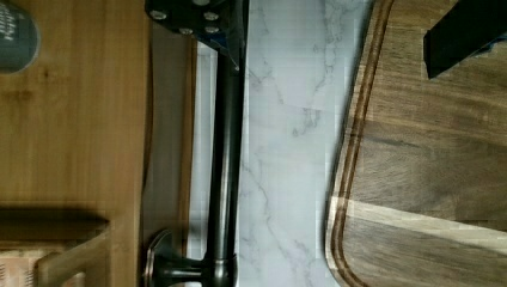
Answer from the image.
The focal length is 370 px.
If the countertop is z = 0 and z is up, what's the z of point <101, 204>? It's 12.6 centimeters up.
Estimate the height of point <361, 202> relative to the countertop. It's 1.5 centimeters up.
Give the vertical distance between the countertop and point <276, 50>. Its height is 0.0 centimeters.
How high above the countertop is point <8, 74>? It's 12.9 centimeters up.
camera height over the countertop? It's 34.7 centimeters up.
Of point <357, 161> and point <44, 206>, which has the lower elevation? It's point <357, 161>.
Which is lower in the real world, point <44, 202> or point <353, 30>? Point <353, 30> is lower.
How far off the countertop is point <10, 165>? Its height is 12.7 centimeters.
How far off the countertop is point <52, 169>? It's 12.7 centimeters up.
